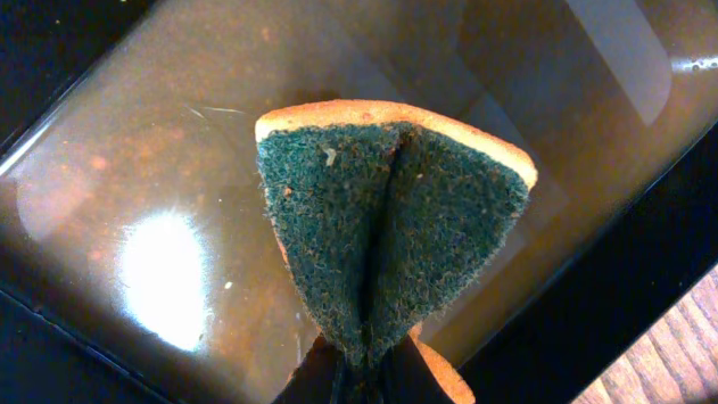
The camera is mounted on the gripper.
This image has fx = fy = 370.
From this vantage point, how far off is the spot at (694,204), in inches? 5.3
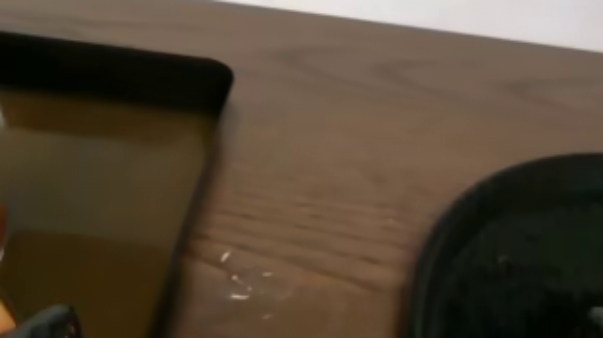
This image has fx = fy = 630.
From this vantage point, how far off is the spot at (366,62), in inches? 21.0
